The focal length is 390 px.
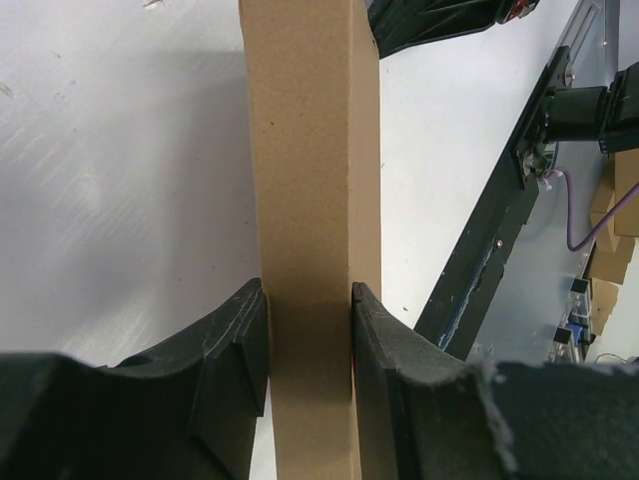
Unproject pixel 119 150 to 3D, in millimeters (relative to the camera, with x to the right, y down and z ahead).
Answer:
(-82, -37, 155)

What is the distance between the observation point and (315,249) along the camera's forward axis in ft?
0.399

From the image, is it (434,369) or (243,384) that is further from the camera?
(243,384)

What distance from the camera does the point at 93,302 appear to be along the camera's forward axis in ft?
0.521

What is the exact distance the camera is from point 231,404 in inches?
3.45

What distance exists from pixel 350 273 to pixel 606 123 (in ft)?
1.457

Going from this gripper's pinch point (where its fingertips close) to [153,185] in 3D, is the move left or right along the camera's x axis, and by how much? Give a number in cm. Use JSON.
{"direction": "left", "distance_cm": 6.9}

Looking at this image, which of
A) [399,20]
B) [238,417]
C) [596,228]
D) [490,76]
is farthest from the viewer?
[596,228]

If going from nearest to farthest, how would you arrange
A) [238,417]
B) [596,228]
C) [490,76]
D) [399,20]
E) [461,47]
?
1. [238,417]
2. [399,20]
3. [461,47]
4. [490,76]
5. [596,228]

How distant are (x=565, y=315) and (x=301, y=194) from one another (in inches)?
34.89

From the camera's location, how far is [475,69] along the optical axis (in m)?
0.355

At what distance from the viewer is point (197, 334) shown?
3.61 inches

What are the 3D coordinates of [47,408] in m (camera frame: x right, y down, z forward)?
(-0.024, 0.014, 0.033)

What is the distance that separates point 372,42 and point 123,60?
0.129 metres

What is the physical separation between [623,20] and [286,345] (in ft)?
2.598

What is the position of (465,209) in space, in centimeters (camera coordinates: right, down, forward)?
(14.1, -3.4, 38.8)

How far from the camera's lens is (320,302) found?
0.127 meters

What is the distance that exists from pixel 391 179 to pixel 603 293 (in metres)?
1.057

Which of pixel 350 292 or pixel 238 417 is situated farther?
pixel 350 292

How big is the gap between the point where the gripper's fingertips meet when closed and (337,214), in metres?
0.042

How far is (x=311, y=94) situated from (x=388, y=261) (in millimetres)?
214

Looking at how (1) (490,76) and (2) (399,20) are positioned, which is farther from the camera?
(1) (490,76)

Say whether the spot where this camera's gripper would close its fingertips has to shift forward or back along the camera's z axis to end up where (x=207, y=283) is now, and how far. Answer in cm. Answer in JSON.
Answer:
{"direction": "forward", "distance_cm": 4.5}

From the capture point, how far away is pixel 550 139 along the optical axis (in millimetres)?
485

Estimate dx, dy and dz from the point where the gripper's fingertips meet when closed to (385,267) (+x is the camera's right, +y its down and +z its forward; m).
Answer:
(0.053, 0.002, 0.157)

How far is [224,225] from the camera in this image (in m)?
0.196

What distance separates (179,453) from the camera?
62 millimetres
